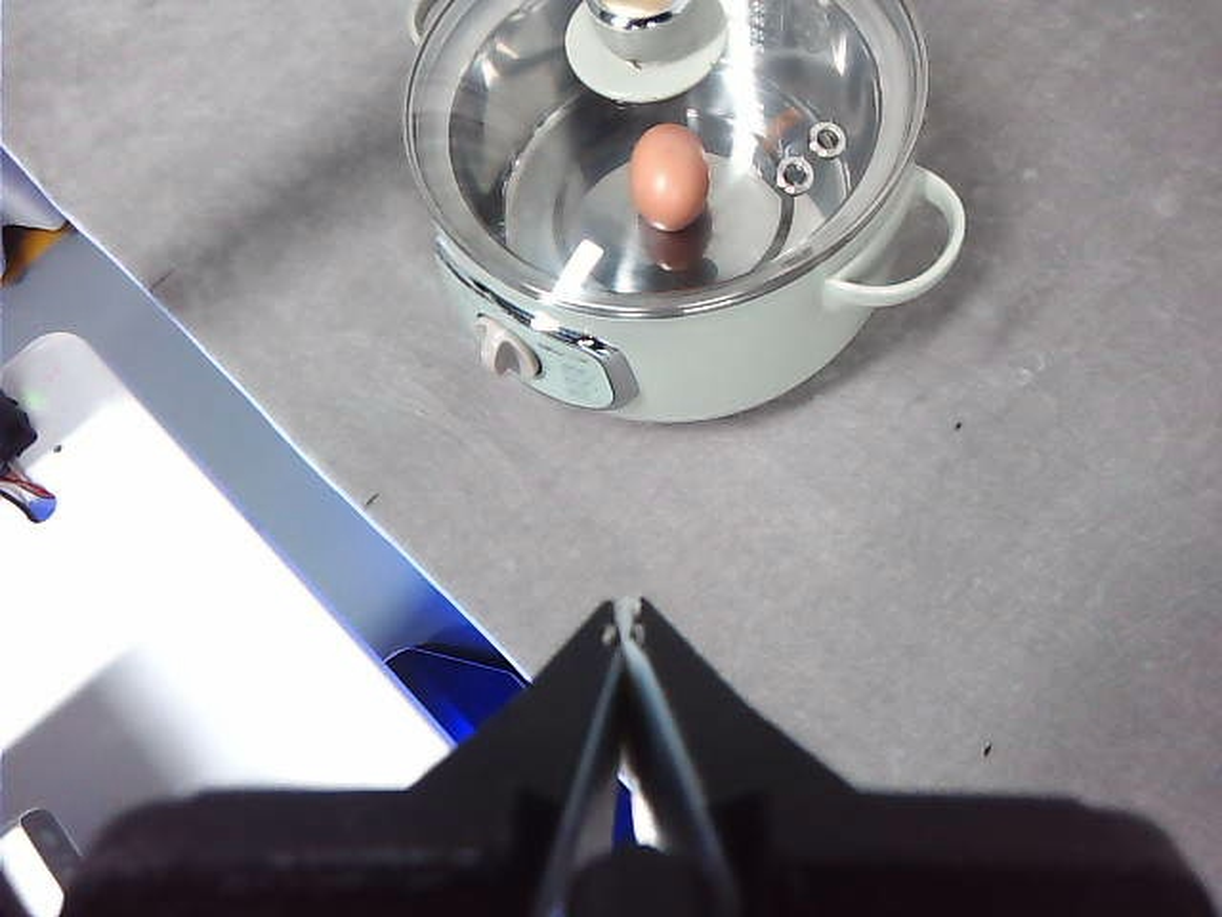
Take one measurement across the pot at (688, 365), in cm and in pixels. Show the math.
Physical size: about 23.6 cm
Edges: (430, 212), (965, 212)
Size in the image = 965 - 430 = 535 px
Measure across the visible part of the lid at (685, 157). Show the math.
Physical size: about 22.9 cm
Edges: (411, 157), (909, 157)
Size in the image = 909 - 411 = 498 px
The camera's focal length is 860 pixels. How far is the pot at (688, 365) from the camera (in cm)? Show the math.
Depth = focal length * physical size / size in the image = 860 * 23.6 / 535 = 37.9 cm
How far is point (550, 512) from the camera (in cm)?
47.9
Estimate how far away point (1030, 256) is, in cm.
49.6
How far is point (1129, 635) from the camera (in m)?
0.420
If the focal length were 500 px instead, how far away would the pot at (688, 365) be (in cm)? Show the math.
Depth = focal length * physical size / size in the image = 500 * 23.6 / 535 = 22.1 cm
